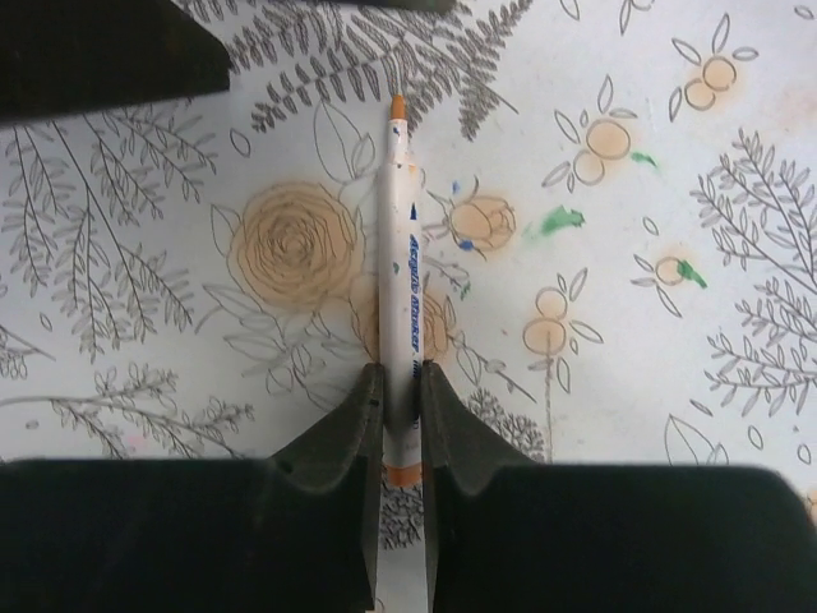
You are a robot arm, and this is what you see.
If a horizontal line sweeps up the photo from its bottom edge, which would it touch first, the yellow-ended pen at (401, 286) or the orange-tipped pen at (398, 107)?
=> the yellow-ended pen
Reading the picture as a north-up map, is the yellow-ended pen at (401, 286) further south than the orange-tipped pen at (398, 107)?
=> yes
